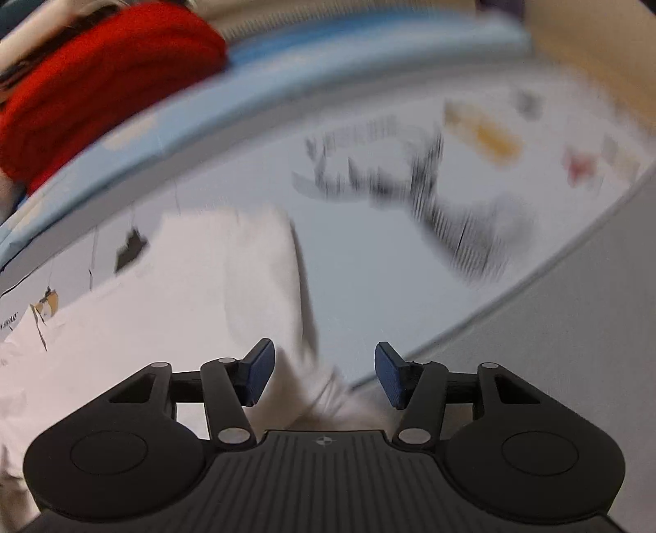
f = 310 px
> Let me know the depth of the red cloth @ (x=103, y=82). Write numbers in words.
Thirty-nine centimetres
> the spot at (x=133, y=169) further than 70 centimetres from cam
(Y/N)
N
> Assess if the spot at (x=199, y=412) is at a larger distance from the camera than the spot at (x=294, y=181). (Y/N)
N
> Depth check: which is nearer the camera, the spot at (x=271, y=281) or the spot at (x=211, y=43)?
The spot at (x=271, y=281)
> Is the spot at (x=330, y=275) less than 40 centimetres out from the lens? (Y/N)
Y
